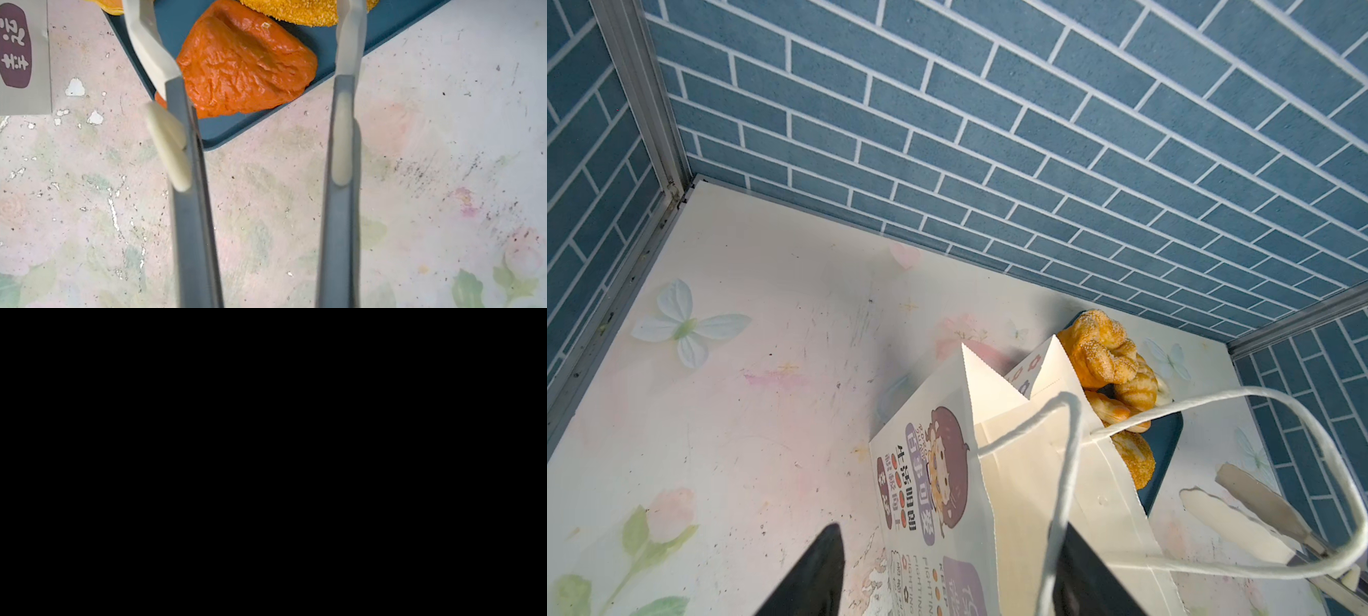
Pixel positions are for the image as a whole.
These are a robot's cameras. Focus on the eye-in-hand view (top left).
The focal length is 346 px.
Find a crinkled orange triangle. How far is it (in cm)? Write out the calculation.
Location: (242, 57)
Opposite edges: (189, 33), (282, 104)
Size in pixels = √((282 − 189)² + (104 − 33)²) = 117 px
True size ≈ 9.6 cm
Distance from the camera = focal length × true size ÷ size in pixels = 346 × 9.6 ÷ 117 = 28.4 cm
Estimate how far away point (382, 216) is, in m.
0.324
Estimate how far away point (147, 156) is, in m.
0.348
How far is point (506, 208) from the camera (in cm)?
31.2
